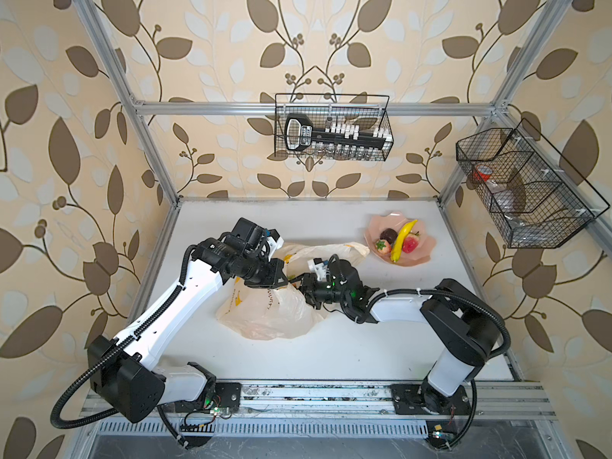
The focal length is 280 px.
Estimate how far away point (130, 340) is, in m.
0.408
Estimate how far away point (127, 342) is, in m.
0.406
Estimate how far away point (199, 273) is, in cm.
49.6
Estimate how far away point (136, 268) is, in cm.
98.4
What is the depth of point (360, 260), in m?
0.863
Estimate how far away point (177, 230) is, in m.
1.139
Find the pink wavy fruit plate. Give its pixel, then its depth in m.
(375, 225), 1.094 m
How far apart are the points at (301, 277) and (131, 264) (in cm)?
60.5
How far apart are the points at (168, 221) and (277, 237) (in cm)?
70.9
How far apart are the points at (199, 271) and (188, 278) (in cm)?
2.2
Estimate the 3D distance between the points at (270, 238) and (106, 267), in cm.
51.5
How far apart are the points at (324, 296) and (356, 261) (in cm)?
18.1
